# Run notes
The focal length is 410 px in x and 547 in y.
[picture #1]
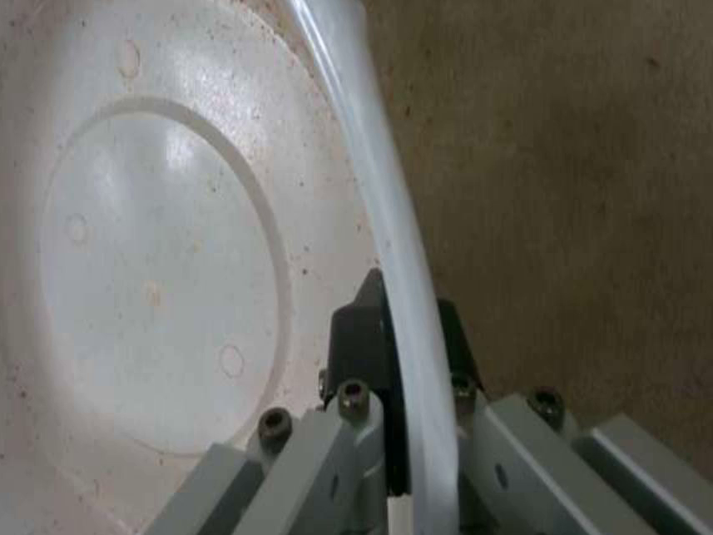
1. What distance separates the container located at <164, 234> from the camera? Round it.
approximately 0.17 m
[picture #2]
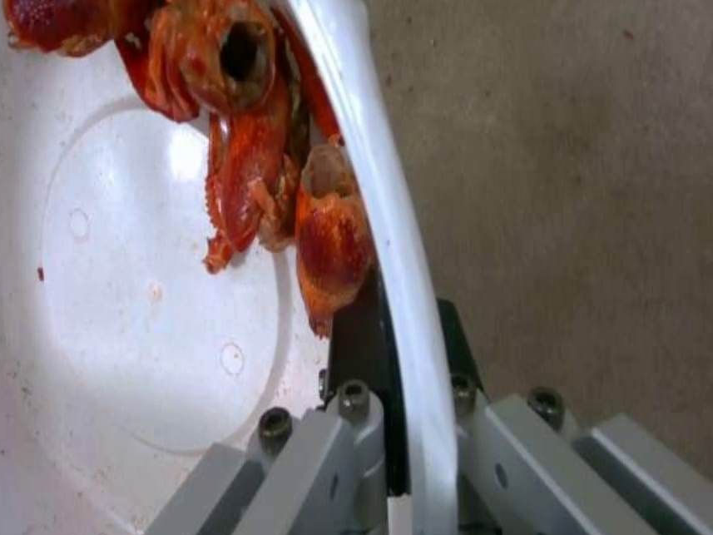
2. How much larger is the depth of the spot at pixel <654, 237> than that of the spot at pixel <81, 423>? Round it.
approximately 0.44 m
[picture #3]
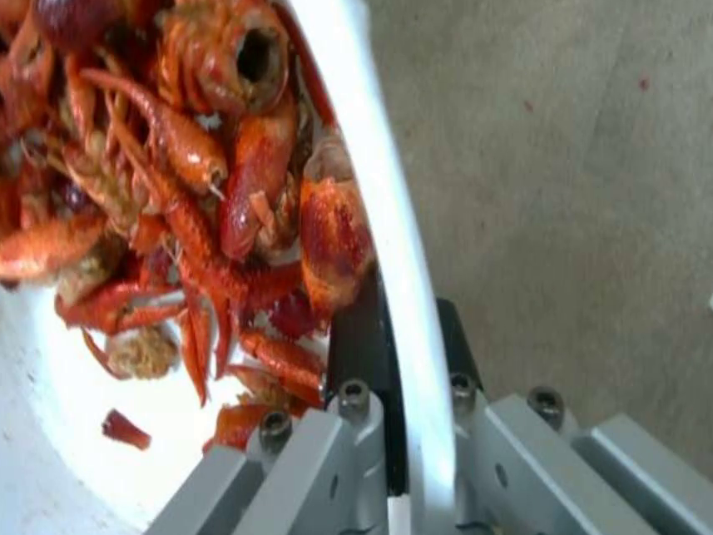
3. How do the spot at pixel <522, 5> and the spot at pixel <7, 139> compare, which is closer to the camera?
the spot at pixel <7, 139>
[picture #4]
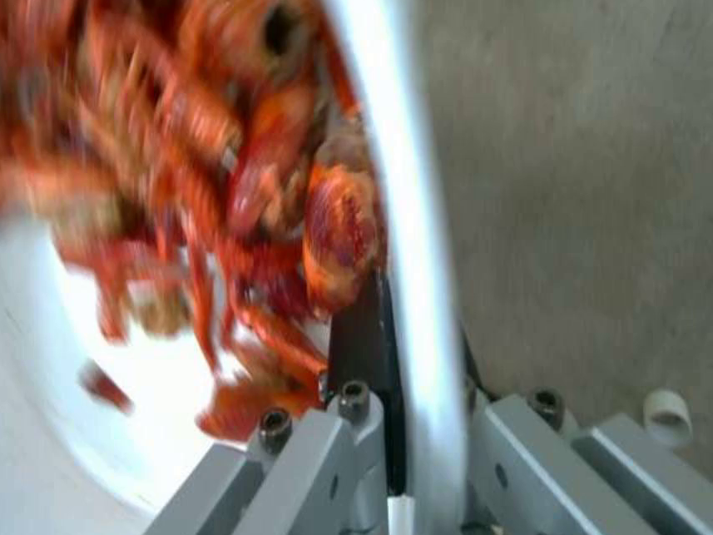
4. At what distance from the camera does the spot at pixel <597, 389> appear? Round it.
approximately 0.99 m
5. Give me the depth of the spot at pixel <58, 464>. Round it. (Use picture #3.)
approximately 0.19 m
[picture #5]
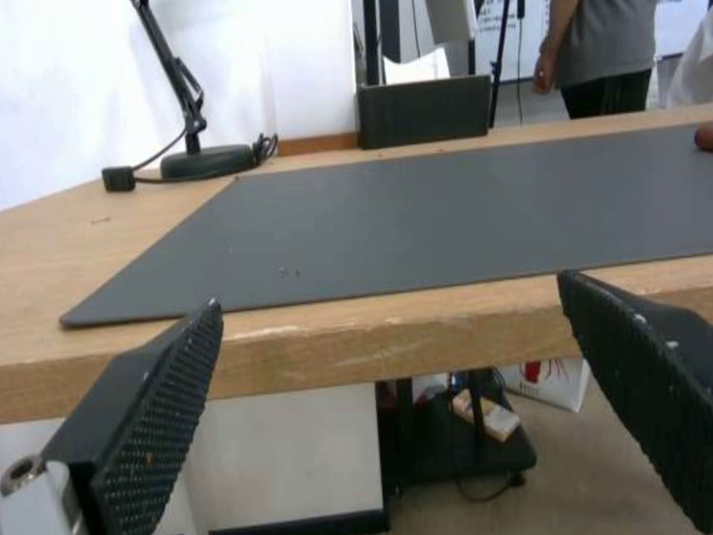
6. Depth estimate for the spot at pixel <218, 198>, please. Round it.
approximately 0.49 m
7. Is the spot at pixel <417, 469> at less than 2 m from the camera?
yes
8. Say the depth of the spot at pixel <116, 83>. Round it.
approximately 0.78 m
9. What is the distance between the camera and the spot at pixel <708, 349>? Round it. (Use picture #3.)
approximately 0.66 m
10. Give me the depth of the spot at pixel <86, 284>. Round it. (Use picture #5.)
approximately 0.28 m
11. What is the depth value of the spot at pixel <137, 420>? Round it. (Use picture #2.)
approximately 0.19 m
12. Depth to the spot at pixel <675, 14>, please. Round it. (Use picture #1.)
approximately 0.56 m
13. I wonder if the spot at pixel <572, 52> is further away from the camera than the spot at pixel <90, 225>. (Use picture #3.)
yes
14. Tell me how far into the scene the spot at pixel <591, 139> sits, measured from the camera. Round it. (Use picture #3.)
approximately 0.63 m
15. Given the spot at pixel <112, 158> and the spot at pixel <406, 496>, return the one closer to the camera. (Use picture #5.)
the spot at pixel <112, 158>
